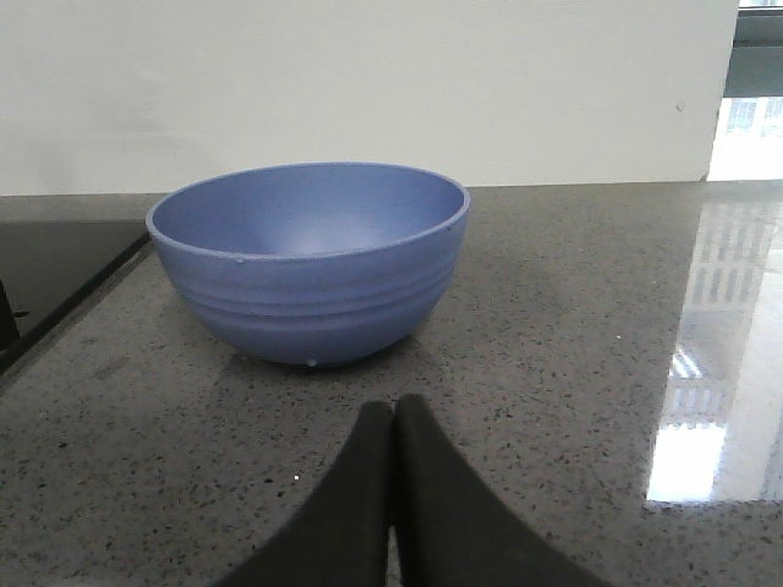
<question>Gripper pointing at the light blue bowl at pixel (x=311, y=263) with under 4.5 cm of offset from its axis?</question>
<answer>Yes.</answer>
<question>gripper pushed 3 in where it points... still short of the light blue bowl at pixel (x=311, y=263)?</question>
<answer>Yes.</answer>
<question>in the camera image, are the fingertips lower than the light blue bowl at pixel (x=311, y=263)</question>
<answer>Yes.</answer>
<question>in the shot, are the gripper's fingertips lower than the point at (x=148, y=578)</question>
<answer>No.</answer>
